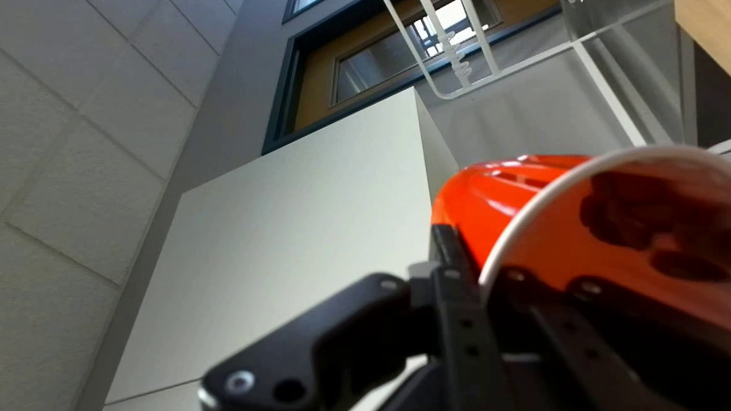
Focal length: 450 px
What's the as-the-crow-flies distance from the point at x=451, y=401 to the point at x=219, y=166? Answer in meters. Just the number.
2.440
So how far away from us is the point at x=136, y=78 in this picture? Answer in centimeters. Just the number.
215.8
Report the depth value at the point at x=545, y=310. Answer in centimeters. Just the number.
10.2
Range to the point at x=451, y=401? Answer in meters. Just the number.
0.074
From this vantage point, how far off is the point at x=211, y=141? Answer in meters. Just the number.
2.517
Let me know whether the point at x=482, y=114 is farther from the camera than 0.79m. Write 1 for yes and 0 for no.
1
